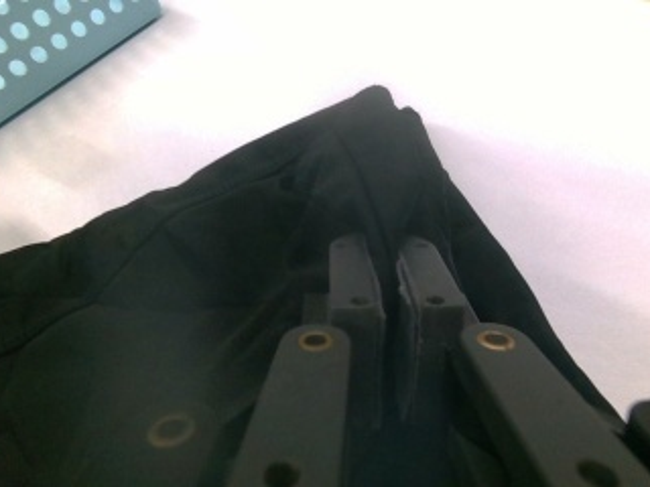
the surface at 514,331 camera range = 7.5 centimetres.
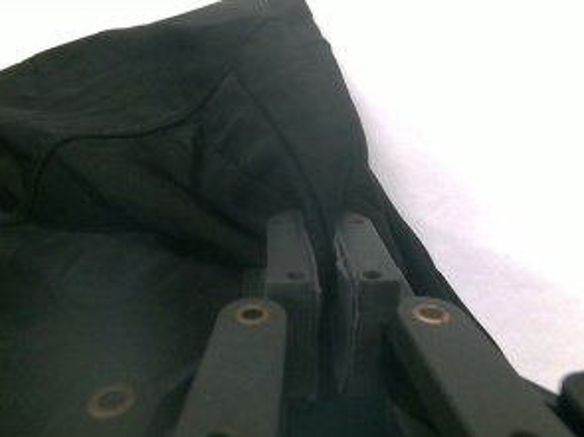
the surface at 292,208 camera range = 12.6 centimetres.
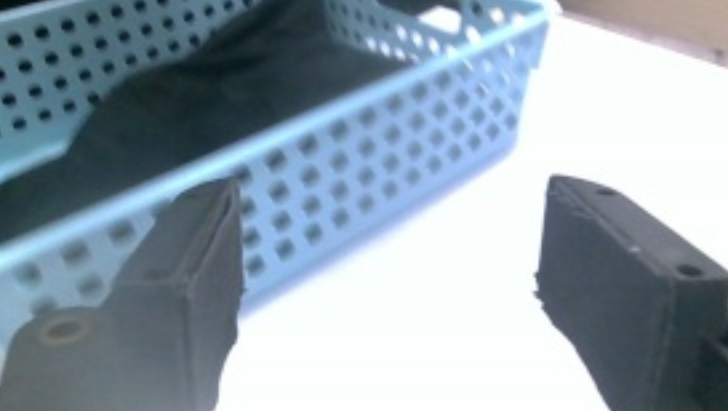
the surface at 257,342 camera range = 23.4 centimetres.
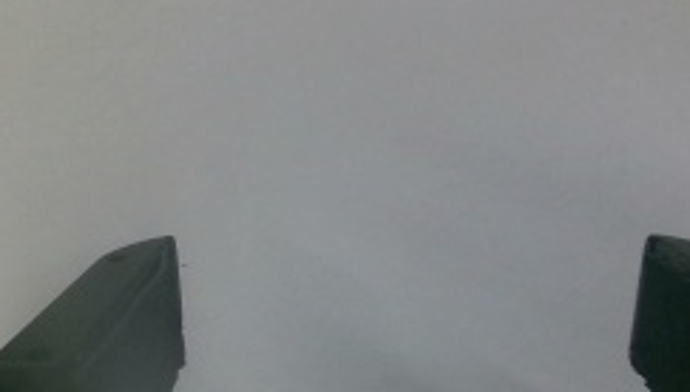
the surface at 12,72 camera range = 22.5 centimetres.
